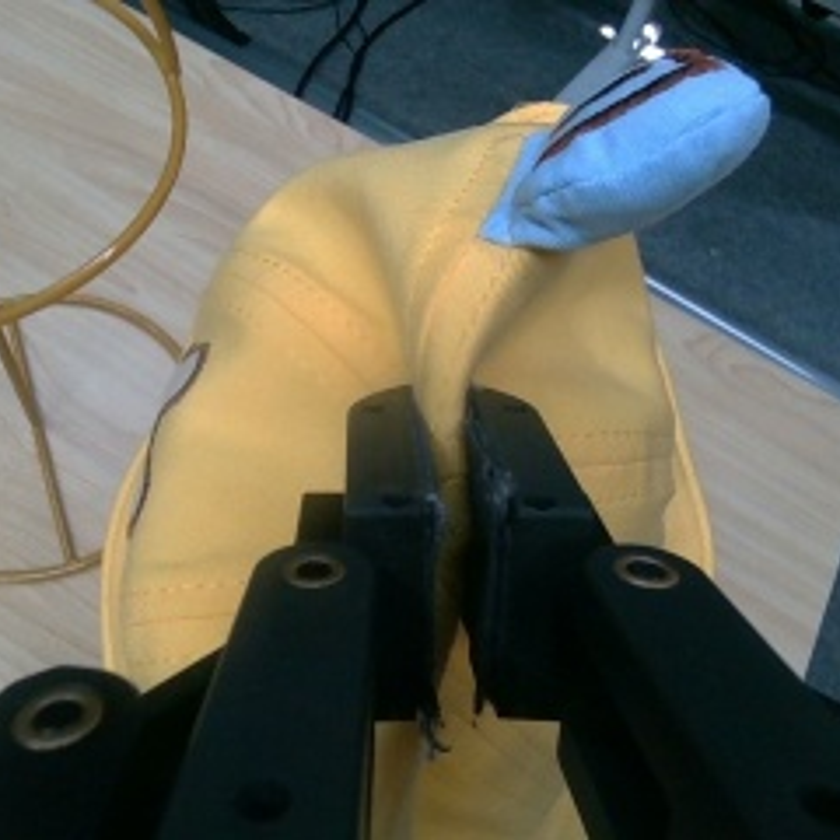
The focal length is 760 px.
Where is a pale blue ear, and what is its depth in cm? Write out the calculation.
Position in the image: (663, 131)
Edges: (498, 243), (745, 78)
Size in the image = sqrt((745 - 498)^2 + (243 - 78)^2) = 297 px
True size ≈ 3.7 cm
Depth = focal length * true size / size in the image = 760 * 3.7 / 297 = 9.5 cm
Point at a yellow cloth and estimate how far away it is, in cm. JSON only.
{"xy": [362, 302], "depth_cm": 13.7}
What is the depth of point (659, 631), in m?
0.063
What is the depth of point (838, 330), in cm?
129.7
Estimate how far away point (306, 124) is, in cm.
50.0
